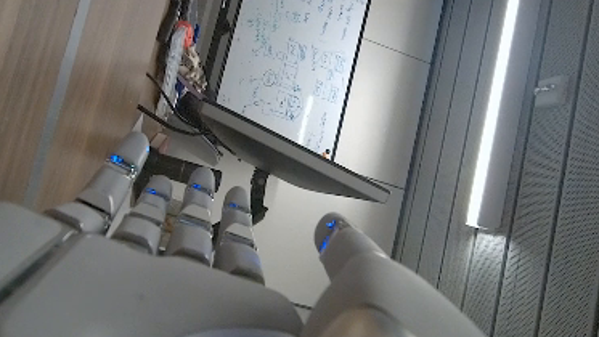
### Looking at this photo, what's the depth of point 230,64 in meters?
The z-distance from the camera to point 230,64 is 2.04 m.

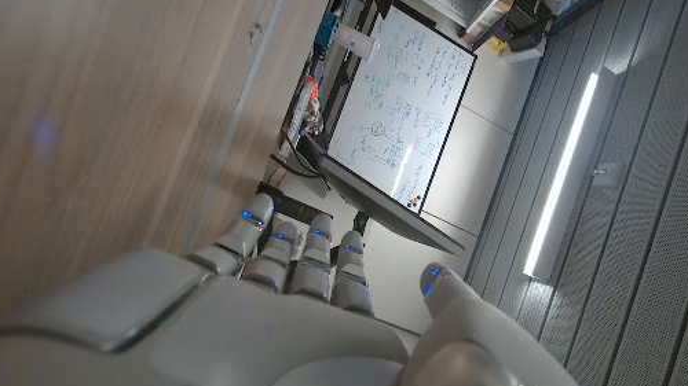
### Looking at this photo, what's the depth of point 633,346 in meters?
The z-distance from the camera to point 633,346 is 1.13 m.

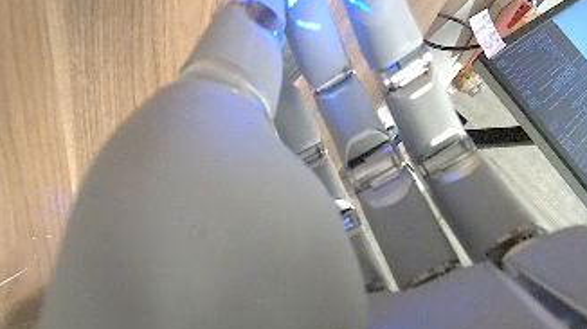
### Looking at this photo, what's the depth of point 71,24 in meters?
The z-distance from the camera to point 71,24 is 0.25 m.

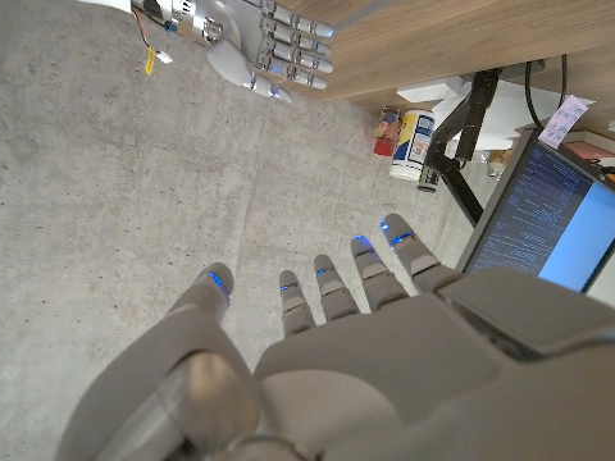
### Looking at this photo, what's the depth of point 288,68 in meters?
The z-distance from the camera to point 288,68 is 0.45 m.

